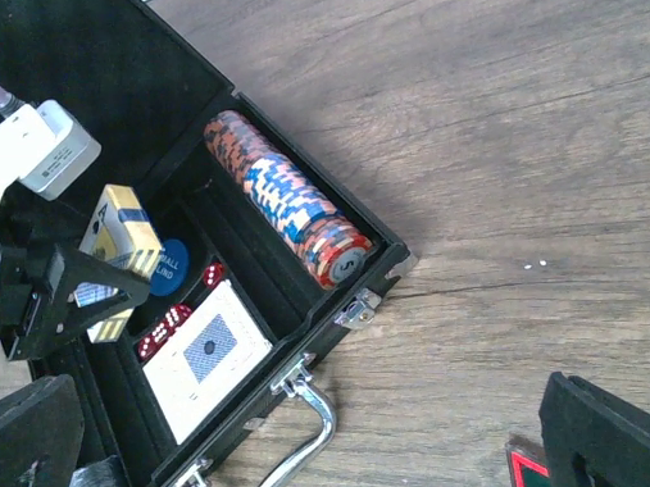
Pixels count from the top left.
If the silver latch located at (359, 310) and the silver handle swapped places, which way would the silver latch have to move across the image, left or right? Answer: Left.
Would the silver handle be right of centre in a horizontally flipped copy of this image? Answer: Yes.
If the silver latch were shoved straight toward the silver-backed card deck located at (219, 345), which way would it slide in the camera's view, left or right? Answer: Left.
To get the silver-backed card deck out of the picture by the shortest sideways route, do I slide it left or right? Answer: Left.
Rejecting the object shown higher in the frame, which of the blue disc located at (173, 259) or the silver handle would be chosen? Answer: The silver handle.
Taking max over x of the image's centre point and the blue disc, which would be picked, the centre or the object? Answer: The centre.
